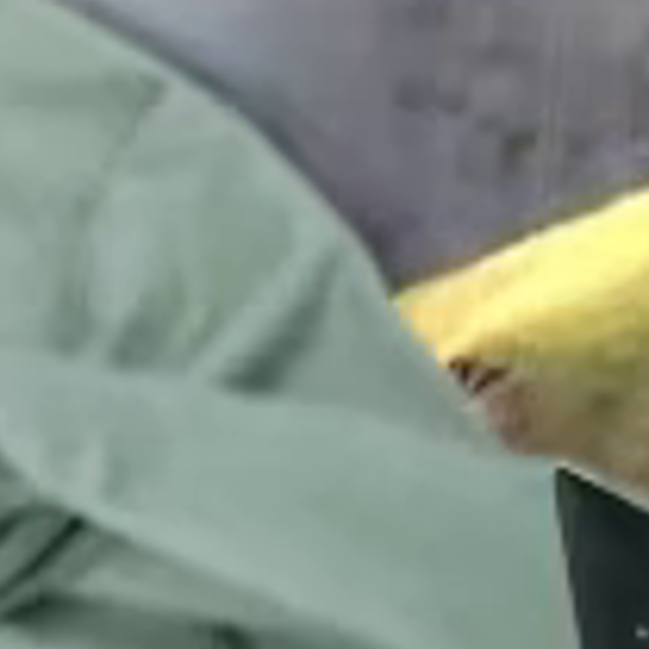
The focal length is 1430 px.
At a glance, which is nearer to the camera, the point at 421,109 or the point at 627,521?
the point at 627,521

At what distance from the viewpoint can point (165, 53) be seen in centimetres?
46.8

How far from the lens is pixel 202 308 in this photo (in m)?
0.433

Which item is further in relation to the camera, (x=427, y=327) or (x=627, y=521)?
(x=427, y=327)

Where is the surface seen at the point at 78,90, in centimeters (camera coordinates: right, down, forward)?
(-8.2, -7.8, 47.2)

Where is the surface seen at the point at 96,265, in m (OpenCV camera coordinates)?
(-0.073, -0.019, 0.456)

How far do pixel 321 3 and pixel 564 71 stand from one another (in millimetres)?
82

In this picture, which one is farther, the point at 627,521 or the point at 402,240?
the point at 402,240

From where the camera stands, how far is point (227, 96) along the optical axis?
0.458 metres

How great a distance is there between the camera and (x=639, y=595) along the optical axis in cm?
16.6

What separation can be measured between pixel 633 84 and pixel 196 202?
0.447 feet

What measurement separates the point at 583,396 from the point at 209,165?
13.6cm

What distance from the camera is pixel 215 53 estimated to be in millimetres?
459

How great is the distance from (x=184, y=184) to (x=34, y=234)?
6.1 centimetres

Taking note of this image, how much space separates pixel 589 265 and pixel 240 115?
126mm

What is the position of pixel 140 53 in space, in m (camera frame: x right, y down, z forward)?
(-0.061, -0.090, 0.466)

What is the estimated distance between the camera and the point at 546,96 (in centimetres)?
40.9

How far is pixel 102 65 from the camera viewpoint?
1.533 ft

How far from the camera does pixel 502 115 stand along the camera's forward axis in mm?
416

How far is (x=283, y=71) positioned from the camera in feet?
1.471

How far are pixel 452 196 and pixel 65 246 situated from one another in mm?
131
